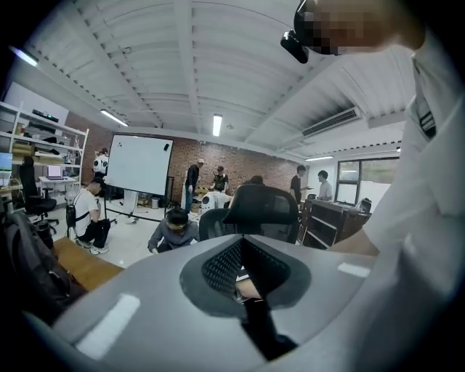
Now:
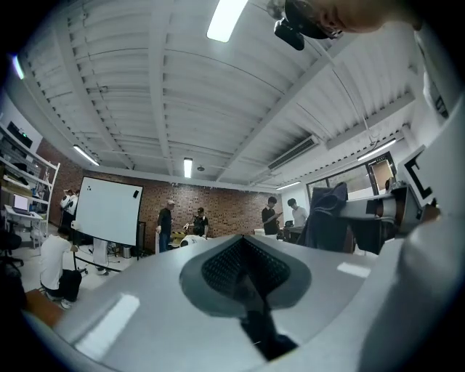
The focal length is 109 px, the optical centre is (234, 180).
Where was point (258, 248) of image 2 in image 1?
on the gripper
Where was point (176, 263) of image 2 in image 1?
on the gripper
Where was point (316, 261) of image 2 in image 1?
on the gripper
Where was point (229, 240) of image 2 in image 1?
on the gripper
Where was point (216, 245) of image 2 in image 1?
on the gripper
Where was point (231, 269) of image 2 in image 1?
on the gripper
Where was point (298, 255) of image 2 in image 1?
on the gripper
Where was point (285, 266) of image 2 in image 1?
on the gripper
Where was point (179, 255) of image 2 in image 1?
on the gripper
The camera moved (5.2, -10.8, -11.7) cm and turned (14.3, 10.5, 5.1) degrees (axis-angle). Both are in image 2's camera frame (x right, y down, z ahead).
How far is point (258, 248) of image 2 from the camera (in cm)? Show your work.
In image 1: it moves with the camera, so can't triangulate
Estimated depth ≈ 8.2 cm
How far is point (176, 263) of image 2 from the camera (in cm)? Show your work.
In image 1: it moves with the camera, so can't triangulate
Estimated depth ≈ 5.6 cm
